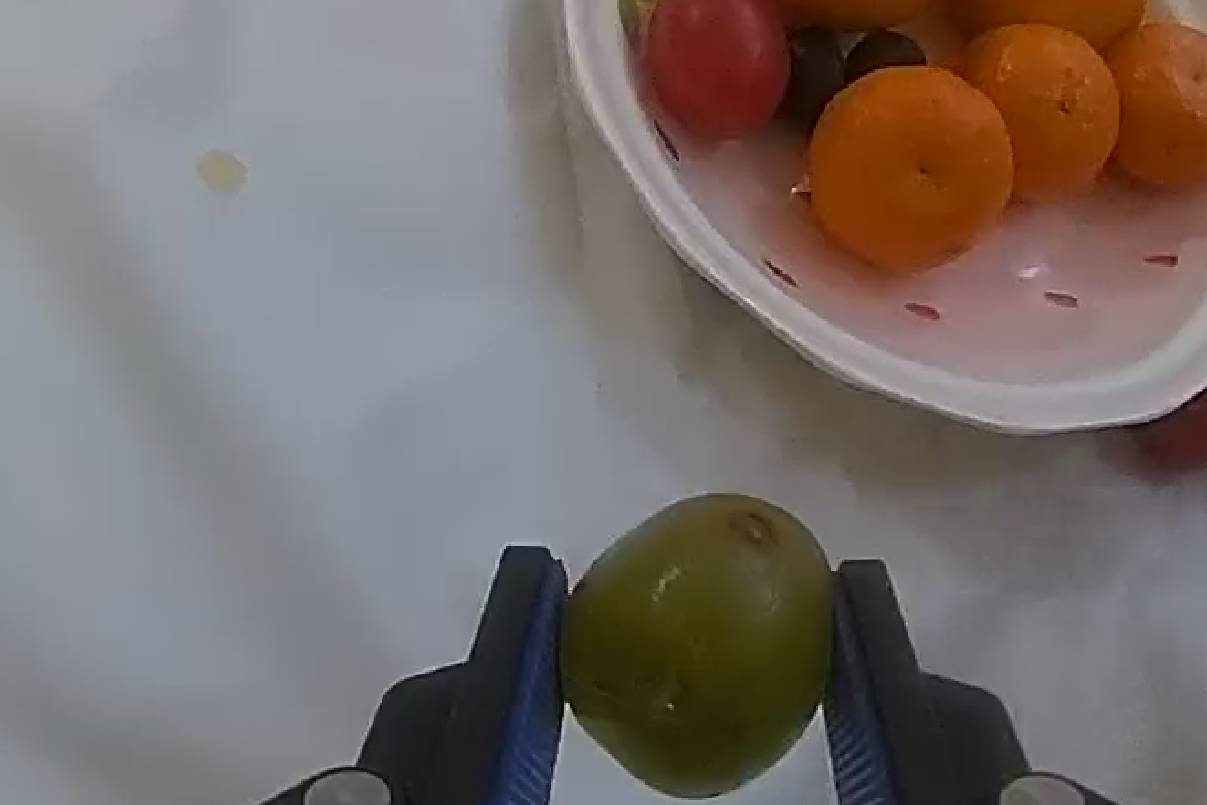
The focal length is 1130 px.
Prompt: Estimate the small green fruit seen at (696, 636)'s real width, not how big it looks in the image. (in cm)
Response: Just about 3.1cm.

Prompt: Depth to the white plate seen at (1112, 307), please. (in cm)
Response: Maybe 26.5cm.

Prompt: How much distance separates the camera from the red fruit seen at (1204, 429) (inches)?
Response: It's about 9.6in away.

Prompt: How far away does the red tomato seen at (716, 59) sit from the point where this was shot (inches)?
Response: That's 9.4in.

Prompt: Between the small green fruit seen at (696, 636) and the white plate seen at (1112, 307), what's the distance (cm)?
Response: Looks like 19.2cm.

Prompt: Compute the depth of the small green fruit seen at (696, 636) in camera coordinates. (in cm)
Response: I'd estimate 10.6cm.

